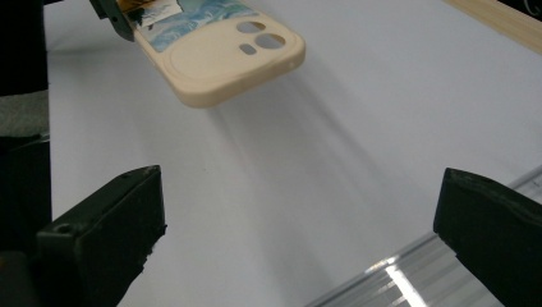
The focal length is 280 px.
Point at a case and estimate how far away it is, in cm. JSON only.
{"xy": [224, 60], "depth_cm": 15.2}
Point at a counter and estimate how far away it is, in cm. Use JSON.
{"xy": [288, 178], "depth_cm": 23.8}
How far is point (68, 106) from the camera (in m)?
0.319
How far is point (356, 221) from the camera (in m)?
0.211
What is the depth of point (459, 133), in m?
0.248
